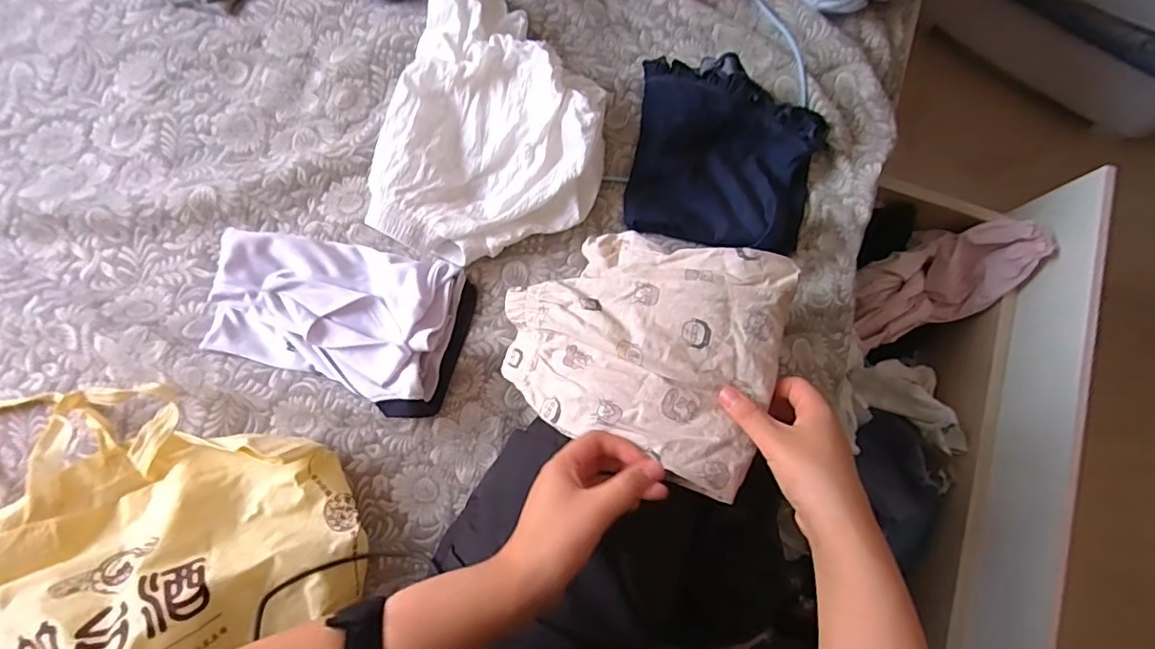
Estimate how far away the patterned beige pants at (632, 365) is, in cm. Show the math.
Endpoints: (504, 309), (778, 377)
Physical span ≈ 23.8 cm
Span in the image = √((778 − 504)² + (377 − 309)²) = 282 px
Focal length ≈ 560 px
Depth = focal length × physical span / span in the image = 560 × 23.8 / 282 = 47.3 cm
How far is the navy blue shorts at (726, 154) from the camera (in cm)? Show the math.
Endpoints: (640, 118), (828, 145)
Physical span ≈ 20.8 cm
Span in the image = √((828 − 640)² + (145 − 118)²) = 190 px
Depth = focal length × physical span / span in the image = 560 × 20.8 / 190 = 61.3 cm
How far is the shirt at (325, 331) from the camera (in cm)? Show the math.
Endpoints: (209, 295), (463, 347)
Physical span ≈ 25.4 cm
Span in the image = √((463 − 209)² + (347 − 295)²) = 259 px
Depth = focal length × physical span / span in the image = 560 × 25.4 / 259 = 54.9 cm
